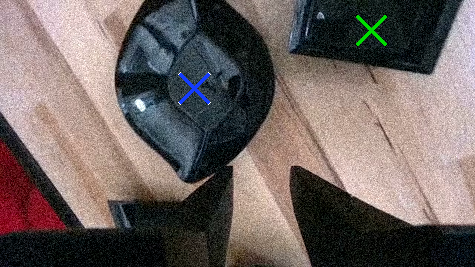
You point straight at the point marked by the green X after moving 5 cm to the right and 6 cm up.
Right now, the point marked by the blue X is 5 cm from the gripper tips.
